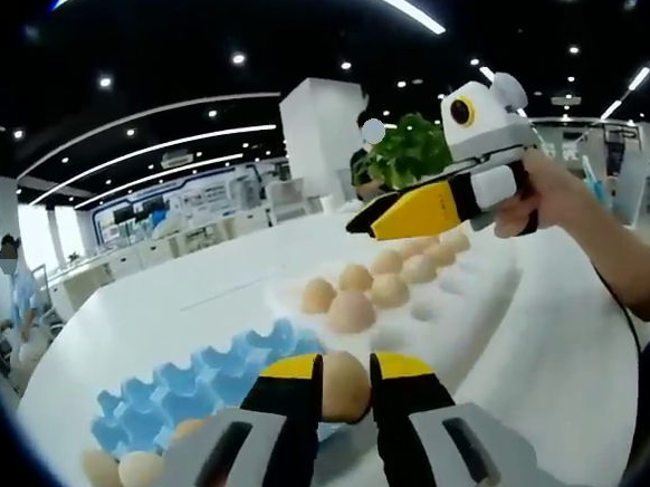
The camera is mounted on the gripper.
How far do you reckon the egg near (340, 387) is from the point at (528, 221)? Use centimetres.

approximately 21.2 centimetres

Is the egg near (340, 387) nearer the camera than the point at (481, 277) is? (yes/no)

yes

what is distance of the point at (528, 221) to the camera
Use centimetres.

approximately 15.9 centimetres

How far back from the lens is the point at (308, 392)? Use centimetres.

approximately 7.7 centimetres

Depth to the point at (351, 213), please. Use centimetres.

approximately 100.9 centimetres

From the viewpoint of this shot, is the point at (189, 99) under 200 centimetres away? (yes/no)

no

